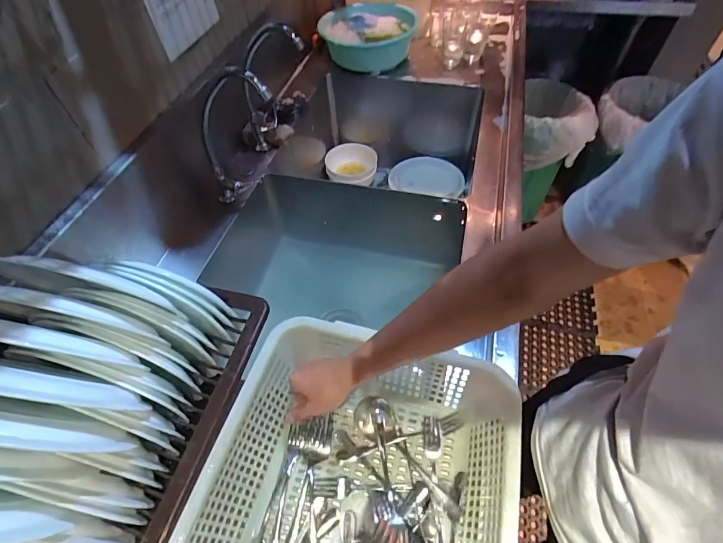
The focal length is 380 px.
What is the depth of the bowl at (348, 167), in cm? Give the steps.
Opposite edges: (324, 164), (377, 164)
Actual size ≈ 18.8 cm
Size in pixels = 377 − 324 = 53 px
Distance = focal length × actual size / size in pixels = 380 × 18.8 / 53 = 134.8 cm
